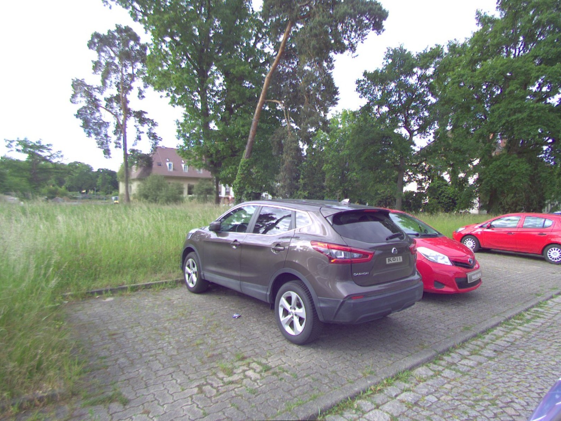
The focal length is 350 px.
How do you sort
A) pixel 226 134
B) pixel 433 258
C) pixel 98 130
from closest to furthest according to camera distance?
1. pixel 433 258
2. pixel 226 134
3. pixel 98 130

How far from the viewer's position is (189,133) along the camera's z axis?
1265 inches

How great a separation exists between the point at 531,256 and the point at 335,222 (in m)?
10.6

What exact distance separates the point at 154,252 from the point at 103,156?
135 feet

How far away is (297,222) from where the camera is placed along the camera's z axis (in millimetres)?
4133

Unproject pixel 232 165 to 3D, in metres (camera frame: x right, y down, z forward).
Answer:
(-4.15, -3.76, 30.38)

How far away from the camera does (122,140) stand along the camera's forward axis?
1638 inches

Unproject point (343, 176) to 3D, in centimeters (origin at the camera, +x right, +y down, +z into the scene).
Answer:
(1055, -549, 5804)

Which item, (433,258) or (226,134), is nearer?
(433,258)

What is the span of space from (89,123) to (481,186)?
151 feet

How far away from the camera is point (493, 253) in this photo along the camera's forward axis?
11.6 m

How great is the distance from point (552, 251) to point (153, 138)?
41.9 m

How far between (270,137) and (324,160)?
100 ft

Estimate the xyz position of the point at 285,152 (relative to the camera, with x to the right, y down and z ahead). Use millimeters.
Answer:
(366, -4285, 26684)

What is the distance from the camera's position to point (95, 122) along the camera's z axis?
4307 centimetres

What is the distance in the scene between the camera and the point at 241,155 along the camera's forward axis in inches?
1197

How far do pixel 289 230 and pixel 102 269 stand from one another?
12.9 feet

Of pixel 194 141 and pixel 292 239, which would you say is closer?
pixel 292 239

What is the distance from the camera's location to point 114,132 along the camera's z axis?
43.5m

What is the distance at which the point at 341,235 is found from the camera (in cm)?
371

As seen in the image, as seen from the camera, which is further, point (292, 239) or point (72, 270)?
point (72, 270)

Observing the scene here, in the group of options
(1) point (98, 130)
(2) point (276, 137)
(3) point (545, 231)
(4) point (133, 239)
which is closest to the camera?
(4) point (133, 239)

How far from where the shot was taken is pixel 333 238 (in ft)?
12.2
